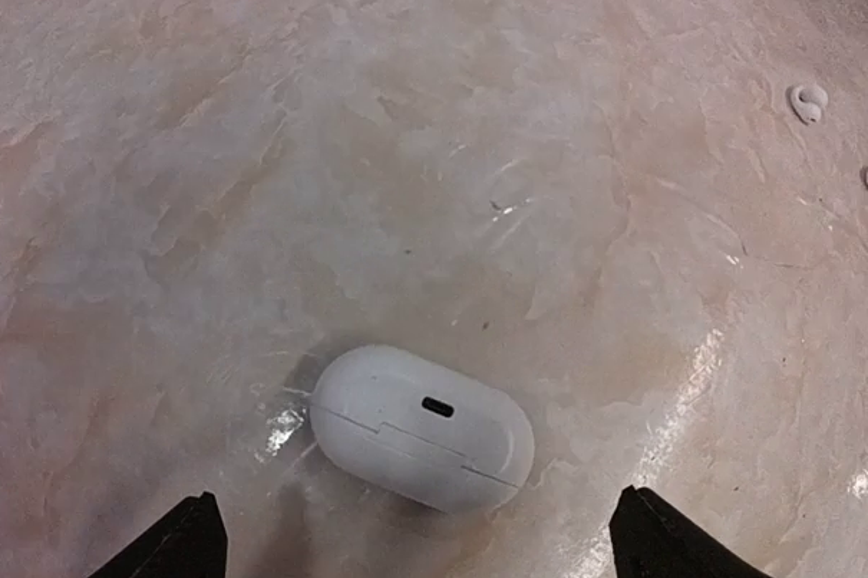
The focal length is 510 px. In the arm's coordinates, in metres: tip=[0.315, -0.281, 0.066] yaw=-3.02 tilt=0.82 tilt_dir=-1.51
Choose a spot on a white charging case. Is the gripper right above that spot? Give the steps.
White charging case: at (411, 425)
Where the gripper would land: (405, 501)
Offset right in the picture ≈ 0.001 m
Offset up in the picture ≈ 0.023 m
Picture right, in the arm's axes = (cos(yaw), sin(yaw)) = (cos(-3.02), sin(-3.02)) = (-0.993, -0.121)
Picture up, in the arm's axes = (-sin(yaw), cos(yaw)) = (0.121, -0.993)
Move = offset right · picture right + offset up · picture up = 0.001 · (-0.993, -0.121) + 0.023 · (0.121, -0.993) = (0.002, -0.023) m
Goal = tip + move = (0.315, -0.281) + (0.002, -0.023) = (0.317, -0.304) m
Distance to move = √(0.002² + (-0.023)²) = 0.023 m
Lined up (within 0.02 m)? 0.023 ≥ 0.02, so no
